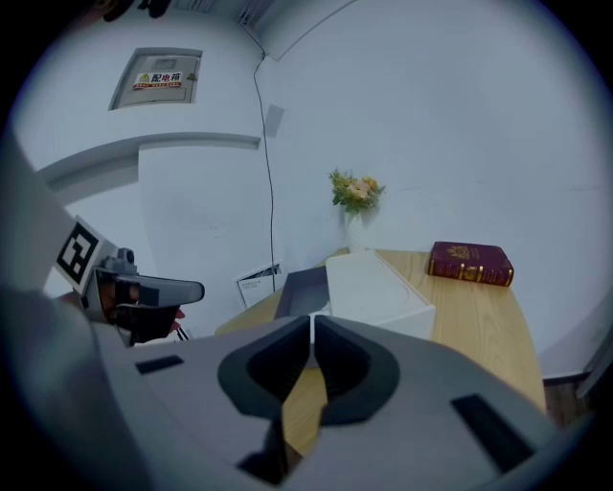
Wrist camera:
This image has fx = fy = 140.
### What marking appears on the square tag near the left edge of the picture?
The tag bears a black-and-white, blocky pattern resembling a fiducial marker.

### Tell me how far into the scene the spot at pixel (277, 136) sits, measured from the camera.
804 millimetres

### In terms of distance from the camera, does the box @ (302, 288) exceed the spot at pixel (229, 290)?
no

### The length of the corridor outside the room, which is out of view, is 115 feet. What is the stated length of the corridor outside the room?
The stated length of the corridor is 115 feet.

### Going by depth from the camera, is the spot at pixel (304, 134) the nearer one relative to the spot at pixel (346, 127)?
no

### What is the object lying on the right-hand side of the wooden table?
It is a thick, dark red object with gold decoration that resembles a hardback book.

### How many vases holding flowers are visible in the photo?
One vase

